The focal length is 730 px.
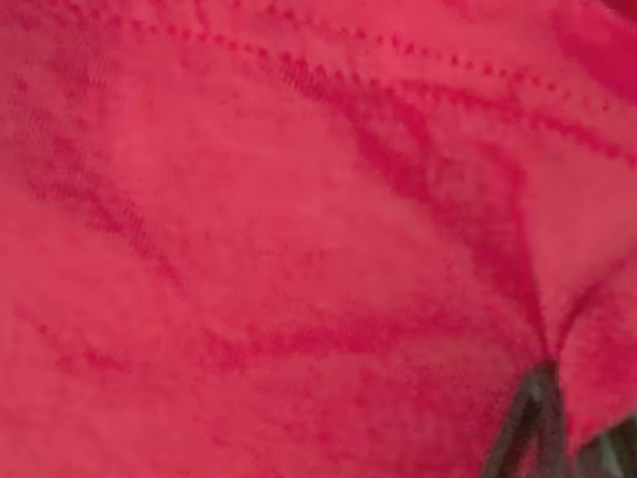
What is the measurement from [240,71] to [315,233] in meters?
0.024

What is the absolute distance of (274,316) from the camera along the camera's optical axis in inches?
4.17

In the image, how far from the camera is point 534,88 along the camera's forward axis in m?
0.094

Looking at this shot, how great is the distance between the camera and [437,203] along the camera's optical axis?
0.322ft

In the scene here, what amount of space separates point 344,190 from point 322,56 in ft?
0.059

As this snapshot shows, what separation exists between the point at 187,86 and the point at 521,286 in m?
0.053

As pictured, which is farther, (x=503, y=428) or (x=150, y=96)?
(x=150, y=96)

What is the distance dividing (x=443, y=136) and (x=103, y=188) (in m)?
0.048

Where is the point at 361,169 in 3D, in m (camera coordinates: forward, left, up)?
(0.102, -0.006, 0.009)

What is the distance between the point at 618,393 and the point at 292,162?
0.176 ft

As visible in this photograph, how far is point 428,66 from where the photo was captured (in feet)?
0.326

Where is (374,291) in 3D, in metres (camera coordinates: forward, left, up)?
(0.101, -0.007, -0.007)

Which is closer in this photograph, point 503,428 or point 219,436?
point 503,428

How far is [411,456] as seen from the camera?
9.8 cm

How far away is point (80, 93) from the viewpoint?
0.381 feet

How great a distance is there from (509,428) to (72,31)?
0.081 m

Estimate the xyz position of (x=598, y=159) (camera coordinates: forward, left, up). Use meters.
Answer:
(0.091, -0.036, 0.011)

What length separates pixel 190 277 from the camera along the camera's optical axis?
0.359ft

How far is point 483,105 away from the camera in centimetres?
9.7

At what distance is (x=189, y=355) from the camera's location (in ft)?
0.359
